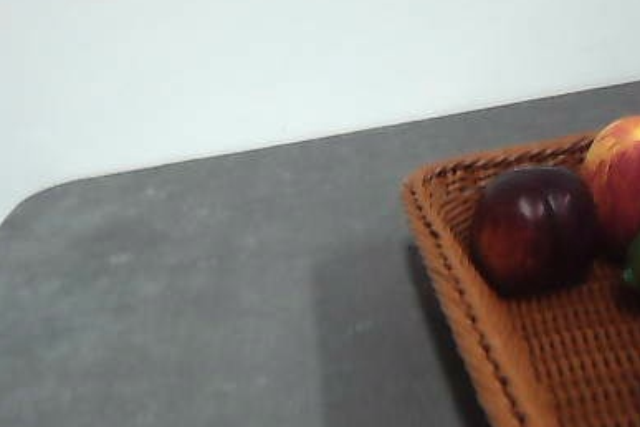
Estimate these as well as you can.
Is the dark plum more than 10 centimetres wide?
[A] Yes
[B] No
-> B
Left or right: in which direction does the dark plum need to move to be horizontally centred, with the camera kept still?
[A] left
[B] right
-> A
